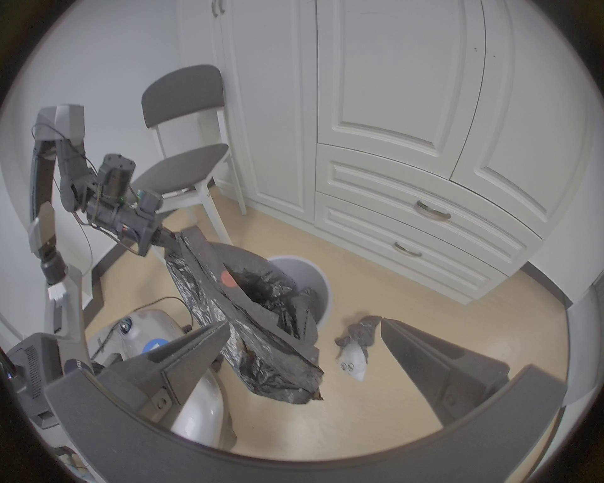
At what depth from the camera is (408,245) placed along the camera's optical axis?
523 mm

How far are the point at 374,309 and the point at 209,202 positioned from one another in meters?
0.679

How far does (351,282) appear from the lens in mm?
640

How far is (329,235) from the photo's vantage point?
750 mm

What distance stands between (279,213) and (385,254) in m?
0.561

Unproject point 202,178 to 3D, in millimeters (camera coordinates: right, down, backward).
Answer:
(-273, -173, -386)

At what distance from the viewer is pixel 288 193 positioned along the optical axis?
70.8 centimetres

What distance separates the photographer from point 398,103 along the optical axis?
0.278 metres

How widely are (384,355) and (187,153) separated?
1068mm

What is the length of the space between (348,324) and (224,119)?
3.120ft

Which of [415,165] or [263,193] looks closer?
[415,165]

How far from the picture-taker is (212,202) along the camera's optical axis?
0.461 meters

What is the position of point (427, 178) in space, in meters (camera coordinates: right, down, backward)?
(0.336, -0.170, -0.353)

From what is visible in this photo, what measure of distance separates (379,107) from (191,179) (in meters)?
0.520

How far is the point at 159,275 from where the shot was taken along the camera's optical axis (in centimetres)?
66.2

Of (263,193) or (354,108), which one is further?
(263,193)

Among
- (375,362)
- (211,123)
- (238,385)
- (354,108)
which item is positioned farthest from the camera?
(211,123)

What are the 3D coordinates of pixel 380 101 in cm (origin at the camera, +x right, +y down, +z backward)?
(19.2, -34.4, -29.8)

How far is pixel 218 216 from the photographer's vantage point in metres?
0.502

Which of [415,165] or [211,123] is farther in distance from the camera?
[211,123]

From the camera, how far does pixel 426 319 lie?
50.6 centimetres

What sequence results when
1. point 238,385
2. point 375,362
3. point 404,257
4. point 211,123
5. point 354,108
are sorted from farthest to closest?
point 211,123 > point 404,257 > point 375,362 > point 238,385 > point 354,108

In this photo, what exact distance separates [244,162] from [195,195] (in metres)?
0.400
